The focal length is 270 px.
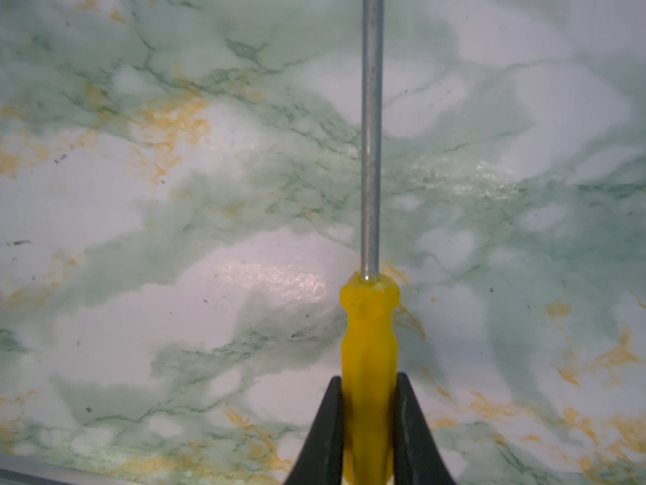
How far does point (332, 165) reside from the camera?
0.336 feet

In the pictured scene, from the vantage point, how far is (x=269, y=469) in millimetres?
145

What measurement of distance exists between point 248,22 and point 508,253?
12.4 centimetres

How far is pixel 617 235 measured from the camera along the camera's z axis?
0.09 meters

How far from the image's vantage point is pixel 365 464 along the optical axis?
0.08m

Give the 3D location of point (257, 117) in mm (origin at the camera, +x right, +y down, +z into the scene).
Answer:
(-24, -44, 103)

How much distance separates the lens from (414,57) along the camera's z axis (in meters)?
0.09

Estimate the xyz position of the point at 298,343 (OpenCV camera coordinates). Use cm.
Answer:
(-1.0, 4.2, 12.4)

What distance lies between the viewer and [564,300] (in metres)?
0.10

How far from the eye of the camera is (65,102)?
116 mm

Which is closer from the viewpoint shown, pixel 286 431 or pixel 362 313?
pixel 362 313

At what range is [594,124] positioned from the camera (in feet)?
0.27

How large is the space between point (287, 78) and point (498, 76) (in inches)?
2.87

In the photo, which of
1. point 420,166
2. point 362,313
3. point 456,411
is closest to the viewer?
point 362,313

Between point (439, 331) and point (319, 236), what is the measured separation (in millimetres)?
63

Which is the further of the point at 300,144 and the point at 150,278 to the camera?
the point at 150,278

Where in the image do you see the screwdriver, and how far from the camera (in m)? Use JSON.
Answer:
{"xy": [369, 328], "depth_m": 0.076}

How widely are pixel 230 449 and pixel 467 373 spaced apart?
123 mm
